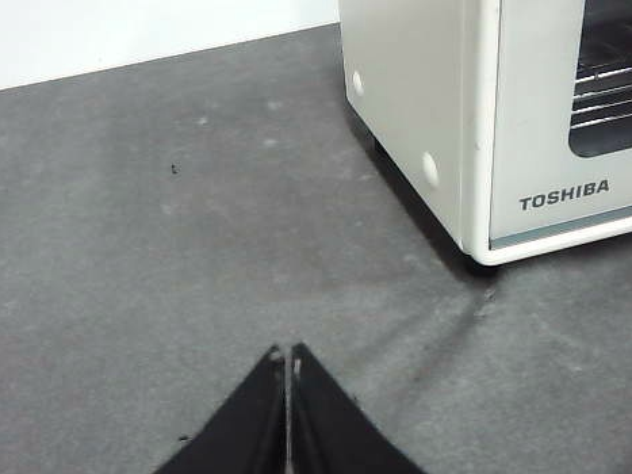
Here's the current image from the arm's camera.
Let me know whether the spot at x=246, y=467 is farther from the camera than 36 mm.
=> Yes.
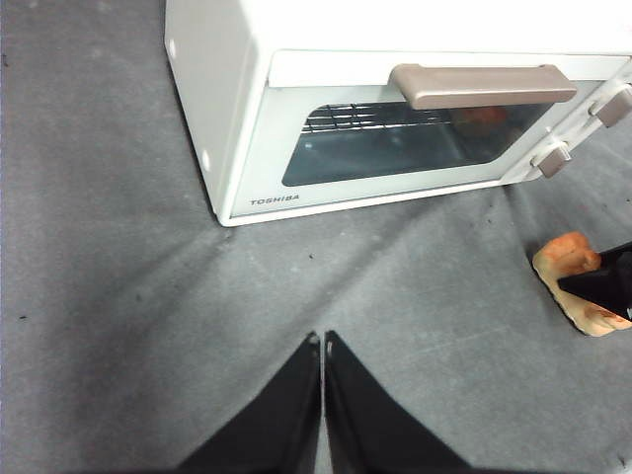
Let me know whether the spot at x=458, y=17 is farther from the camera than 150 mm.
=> Yes.
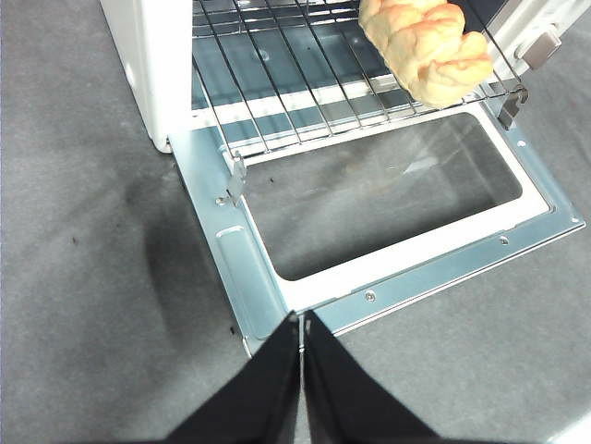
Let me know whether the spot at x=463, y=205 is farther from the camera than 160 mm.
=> Yes.
